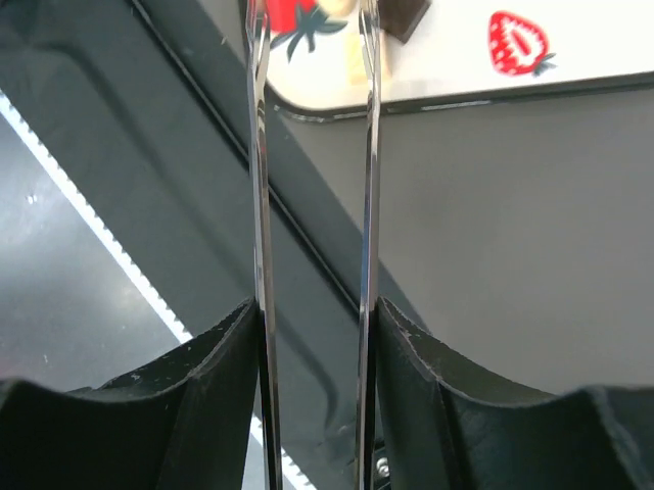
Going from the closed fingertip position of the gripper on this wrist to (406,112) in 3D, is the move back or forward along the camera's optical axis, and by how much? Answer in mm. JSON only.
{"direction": "forward", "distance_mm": 87}

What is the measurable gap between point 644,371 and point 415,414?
27.4 centimetres

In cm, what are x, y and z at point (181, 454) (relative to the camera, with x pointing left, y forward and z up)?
(2.2, 6.0, -3.1)

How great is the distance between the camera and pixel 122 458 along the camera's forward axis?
49 mm

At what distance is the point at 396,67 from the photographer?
239mm

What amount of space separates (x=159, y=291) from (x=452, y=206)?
8.74 inches

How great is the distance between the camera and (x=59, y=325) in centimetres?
33.1

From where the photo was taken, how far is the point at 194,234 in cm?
28.8

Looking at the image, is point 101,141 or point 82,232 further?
point 82,232

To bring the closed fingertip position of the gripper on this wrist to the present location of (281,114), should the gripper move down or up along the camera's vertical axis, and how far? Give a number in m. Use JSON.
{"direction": "up", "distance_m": 0.103}

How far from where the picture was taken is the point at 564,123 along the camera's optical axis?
235 mm

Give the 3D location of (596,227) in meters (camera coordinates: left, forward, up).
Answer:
(-0.167, 0.246, 0.013)

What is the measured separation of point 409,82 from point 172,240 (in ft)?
0.640

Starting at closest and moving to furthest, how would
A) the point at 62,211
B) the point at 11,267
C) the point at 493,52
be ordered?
the point at 493,52
the point at 62,211
the point at 11,267

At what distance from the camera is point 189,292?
0.988 ft

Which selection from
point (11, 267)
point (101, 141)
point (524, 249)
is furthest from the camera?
point (11, 267)

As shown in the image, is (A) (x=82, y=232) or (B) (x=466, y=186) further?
(A) (x=82, y=232)

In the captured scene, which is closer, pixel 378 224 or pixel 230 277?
pixel 378 224

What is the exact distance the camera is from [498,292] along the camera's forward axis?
0.876 ft

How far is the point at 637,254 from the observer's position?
0.246m

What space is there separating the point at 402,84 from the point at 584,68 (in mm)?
101

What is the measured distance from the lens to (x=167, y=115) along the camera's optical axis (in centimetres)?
27.2

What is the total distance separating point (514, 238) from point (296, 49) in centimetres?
18.2

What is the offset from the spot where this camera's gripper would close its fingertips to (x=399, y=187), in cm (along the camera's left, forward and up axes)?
(-5.1, 11.2, 6.0)

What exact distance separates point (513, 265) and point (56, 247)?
1.115 feet

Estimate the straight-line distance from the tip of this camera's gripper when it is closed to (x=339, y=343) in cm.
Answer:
15.5

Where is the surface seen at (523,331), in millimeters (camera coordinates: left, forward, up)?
(-134, 271, -56)
